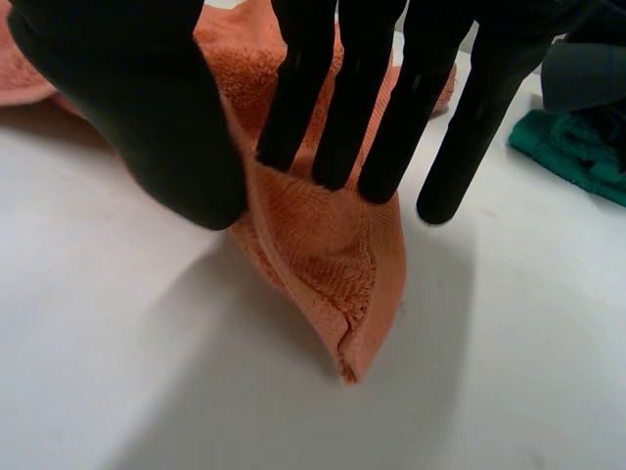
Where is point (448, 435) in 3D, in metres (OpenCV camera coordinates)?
(0.038, 0.056, 0.106)

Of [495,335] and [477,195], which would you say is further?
[477,195]

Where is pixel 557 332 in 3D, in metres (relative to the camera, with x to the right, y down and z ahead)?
(0.095, 0.038, 0.146)

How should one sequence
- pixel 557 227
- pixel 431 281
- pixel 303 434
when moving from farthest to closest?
pixel 557 227
pixel 431 281
pixel 303 434

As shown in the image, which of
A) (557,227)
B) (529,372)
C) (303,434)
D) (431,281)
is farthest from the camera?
(557,227)

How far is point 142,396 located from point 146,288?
36 millimetres

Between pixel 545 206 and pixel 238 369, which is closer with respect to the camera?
pixel 238 369

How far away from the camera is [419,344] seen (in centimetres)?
12.8

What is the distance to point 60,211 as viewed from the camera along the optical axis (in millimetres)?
142

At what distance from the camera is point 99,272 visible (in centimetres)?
12.5

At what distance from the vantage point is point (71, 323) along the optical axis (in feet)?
0.362

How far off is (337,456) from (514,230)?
0.153 metres

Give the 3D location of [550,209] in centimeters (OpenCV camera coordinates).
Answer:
(14.1, -1.3, 22.4)

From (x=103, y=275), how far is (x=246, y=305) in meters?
0.048

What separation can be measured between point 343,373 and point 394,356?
0.063 ft

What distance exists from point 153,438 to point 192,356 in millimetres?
22

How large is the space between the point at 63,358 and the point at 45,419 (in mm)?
16

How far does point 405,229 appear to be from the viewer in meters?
0.178

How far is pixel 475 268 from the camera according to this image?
6.54 inches

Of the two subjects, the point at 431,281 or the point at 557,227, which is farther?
the point at 557,227

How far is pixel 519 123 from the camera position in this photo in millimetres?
272

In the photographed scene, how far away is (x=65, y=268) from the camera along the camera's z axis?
0.124 m

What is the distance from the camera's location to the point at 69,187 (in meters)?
0.153
